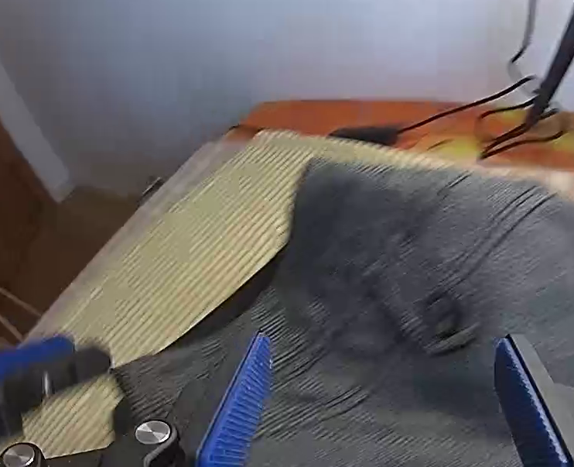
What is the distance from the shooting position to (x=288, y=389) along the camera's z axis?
24.3cm

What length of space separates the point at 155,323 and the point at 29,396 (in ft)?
0.597

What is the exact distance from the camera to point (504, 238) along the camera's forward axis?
0.755 ft

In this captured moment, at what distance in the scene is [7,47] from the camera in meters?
1.164

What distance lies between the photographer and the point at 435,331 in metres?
0.223

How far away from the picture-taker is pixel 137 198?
1.261 meters

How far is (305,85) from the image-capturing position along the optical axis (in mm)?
546

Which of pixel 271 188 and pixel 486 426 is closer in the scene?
pixel 486 426

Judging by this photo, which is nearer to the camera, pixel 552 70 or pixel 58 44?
pixel 552 70

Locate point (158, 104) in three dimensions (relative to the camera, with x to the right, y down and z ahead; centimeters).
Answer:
(-23.2, -22.1, 80.5)

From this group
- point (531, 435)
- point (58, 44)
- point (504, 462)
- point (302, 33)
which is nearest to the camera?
point (531, 435)

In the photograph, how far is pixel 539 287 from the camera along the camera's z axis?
21.1 cm

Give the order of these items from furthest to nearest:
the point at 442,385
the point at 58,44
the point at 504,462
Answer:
the point at 58,44 → the point at 442,385 → the point at 504,462

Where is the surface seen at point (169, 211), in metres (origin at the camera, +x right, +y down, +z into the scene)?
(-0.118, -0.021, 0.471)

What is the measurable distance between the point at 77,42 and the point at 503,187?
0.886m

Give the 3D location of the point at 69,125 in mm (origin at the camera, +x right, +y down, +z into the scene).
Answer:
(-618, -288, 1222)

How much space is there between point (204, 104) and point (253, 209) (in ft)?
1.189

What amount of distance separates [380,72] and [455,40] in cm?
9.6

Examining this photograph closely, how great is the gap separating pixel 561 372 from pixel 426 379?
2.50 inches

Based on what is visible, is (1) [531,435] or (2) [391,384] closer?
(1) [531,435]

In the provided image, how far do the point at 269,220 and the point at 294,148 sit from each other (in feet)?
0.329

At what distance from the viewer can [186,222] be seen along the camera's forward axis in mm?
440

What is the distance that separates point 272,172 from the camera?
44.1 cm
